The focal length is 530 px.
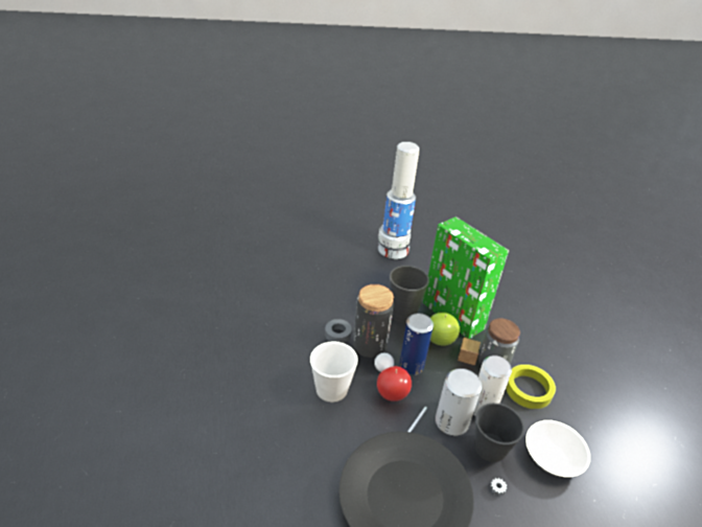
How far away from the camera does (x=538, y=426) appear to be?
3.267 ft

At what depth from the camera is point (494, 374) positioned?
3.124 feet

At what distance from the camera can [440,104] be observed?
2.391 metres

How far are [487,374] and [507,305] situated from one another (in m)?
0.388

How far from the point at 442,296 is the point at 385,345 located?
0.192 meters

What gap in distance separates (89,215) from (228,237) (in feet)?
1.294

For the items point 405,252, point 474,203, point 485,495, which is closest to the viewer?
point 485,495

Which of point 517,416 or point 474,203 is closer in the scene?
point 517,416

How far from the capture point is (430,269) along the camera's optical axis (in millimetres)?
1227

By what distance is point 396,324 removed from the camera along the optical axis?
48.45 inches

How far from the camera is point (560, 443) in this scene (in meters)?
0.992

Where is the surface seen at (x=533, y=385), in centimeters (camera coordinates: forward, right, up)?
(110.9, 39.0, -26.0)

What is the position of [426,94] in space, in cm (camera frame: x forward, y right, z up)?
(247.5, 36.0, 79.7)

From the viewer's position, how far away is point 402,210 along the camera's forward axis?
1340 mm

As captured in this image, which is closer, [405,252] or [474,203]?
[405,252]

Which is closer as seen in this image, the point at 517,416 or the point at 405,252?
the point at 517,416

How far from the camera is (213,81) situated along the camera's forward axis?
239.8 cm

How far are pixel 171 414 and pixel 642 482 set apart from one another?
87.9 centimetres

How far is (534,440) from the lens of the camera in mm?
987

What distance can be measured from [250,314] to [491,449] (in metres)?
0.607

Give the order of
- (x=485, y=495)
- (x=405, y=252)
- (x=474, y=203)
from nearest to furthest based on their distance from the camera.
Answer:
(x=485, y=495) < (x=405, y=252) < (x=474, y=203)

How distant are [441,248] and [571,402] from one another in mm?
424

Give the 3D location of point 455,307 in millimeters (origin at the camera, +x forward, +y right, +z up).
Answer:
(1202, 242, -102)
